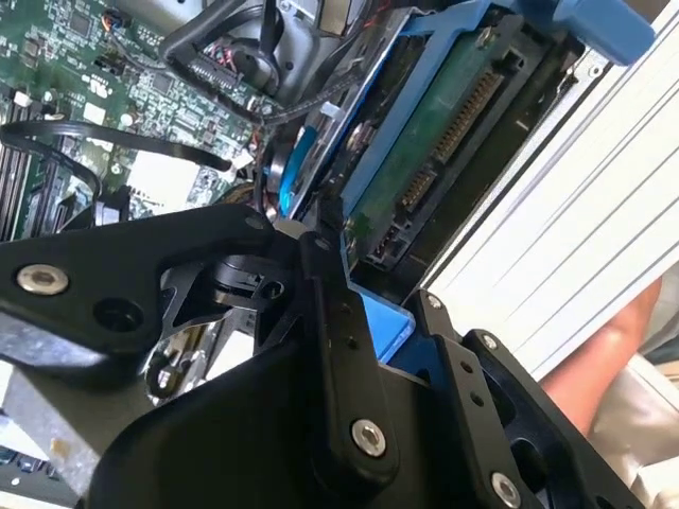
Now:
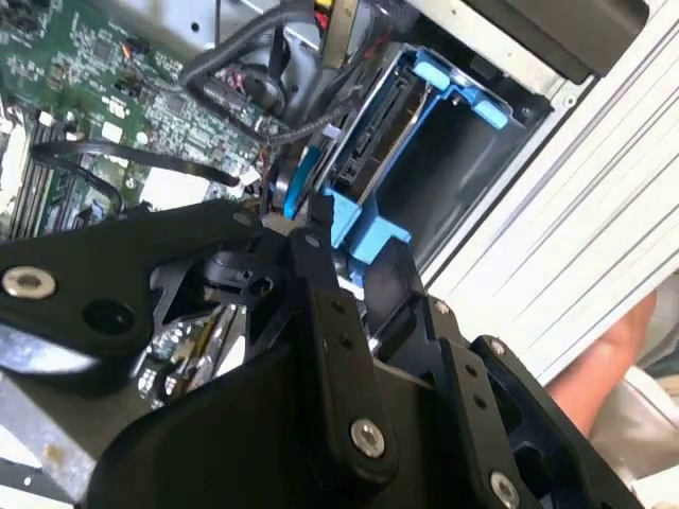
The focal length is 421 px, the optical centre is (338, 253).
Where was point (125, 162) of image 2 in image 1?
[110, 146]
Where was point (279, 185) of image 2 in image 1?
[274, 168]
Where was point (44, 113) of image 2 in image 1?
[19, 94]
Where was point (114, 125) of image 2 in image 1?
[96, 106]
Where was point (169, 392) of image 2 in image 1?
[163, 386]
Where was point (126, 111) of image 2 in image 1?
[109, 91]
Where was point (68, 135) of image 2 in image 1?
[46, 117]
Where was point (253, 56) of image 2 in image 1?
[243, 30]
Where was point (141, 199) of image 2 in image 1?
[124, 185]
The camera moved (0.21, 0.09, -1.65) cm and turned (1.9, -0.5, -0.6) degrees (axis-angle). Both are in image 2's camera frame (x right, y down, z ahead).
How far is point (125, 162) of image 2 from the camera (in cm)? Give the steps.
Match in image 1: (110, 146)
Lens distortion: small
Corrected for the turn = (110, 146) rotated by (-1.9, 0.5, 0.6) degrees = (118, 159)
Parallax in x = 118 - 125 = -7 px, too small to triangulate
Depth ≈ 33.4 cm
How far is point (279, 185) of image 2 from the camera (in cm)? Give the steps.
Match in image 1: (274, 168)
Lens distortion: small
Corrected for the turn = (274, 168) rotated by (-1.9, 0.5, 0.6) degrees = (279, 182)
Parallax in y = 182 - 185 = -3 px, too small to triangulate
Depth ≈ 24.1 cm
